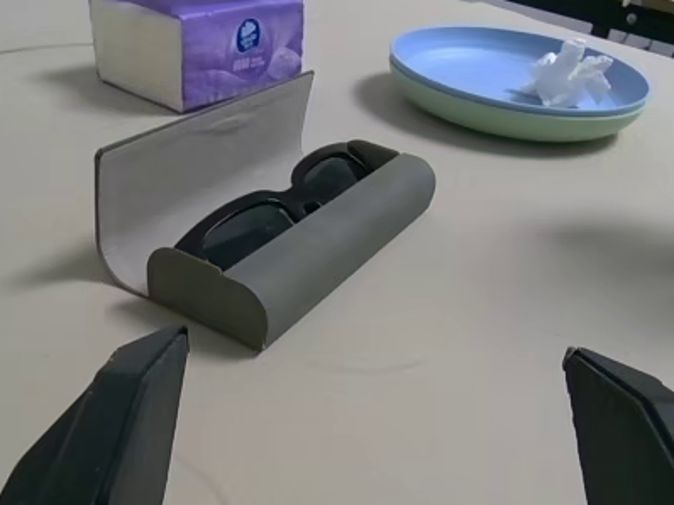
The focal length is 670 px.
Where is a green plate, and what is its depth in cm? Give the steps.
Location: (486, 119)
Endpoints: (404, 94), (620, 129)
Size in pixels = √((620 − 404)² + (129 − 94)²) = 219 px
Actual size ≈ 14.9 cm
Depth = focal length × actual size / size in pixels = 670 × 14.9 / 219 = 45.6 cm
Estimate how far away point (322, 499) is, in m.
0.204
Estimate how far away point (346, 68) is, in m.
0.560
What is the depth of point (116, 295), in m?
0.274
